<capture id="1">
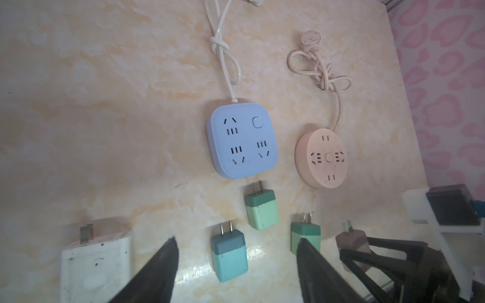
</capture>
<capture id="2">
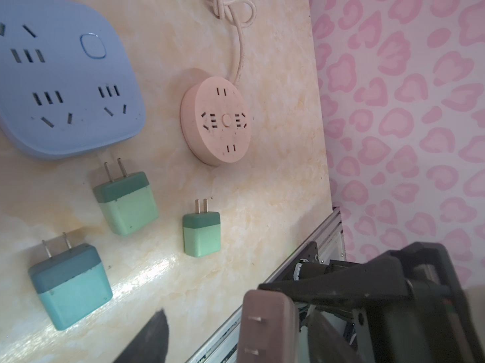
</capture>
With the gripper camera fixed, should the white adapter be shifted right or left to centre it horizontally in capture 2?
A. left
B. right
B
